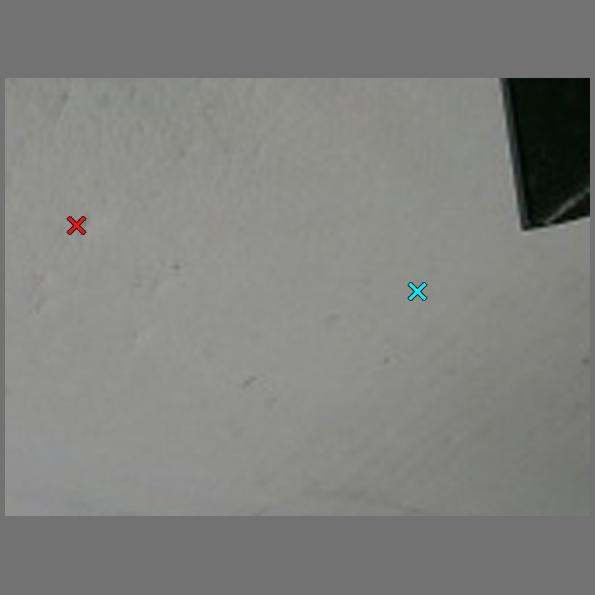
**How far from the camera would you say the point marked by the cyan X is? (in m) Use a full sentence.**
From the viewpoint of this photo, the point marked by the cyan X is 0.221 meters away.

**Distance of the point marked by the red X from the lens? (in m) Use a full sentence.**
The depth of the point marked by the red X is 0.169 meters.

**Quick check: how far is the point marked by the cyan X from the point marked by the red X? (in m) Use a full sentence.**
The point marked by the cyan X and the point marked by the red X sit about 0.100 meters from each other.

